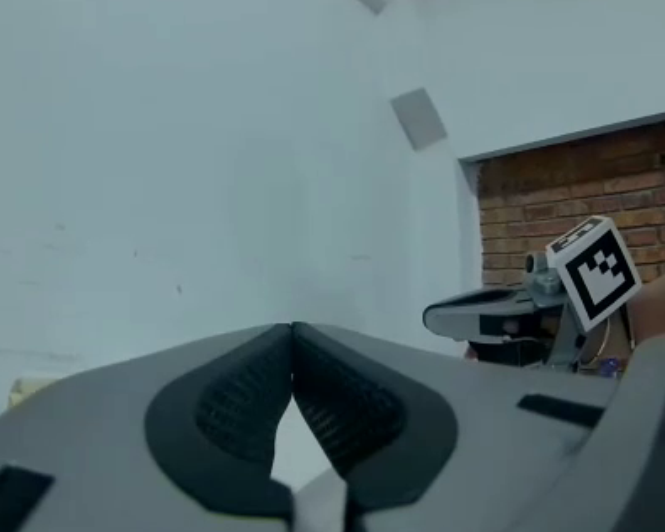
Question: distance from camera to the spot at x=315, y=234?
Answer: 0.630 meters.

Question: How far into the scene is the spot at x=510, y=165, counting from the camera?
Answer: 0.935 meters.

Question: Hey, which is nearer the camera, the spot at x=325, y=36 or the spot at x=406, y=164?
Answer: The spot at x=325, y=36.

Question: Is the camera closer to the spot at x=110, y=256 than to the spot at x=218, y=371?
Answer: No.

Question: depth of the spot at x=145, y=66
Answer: 0.300 meters.

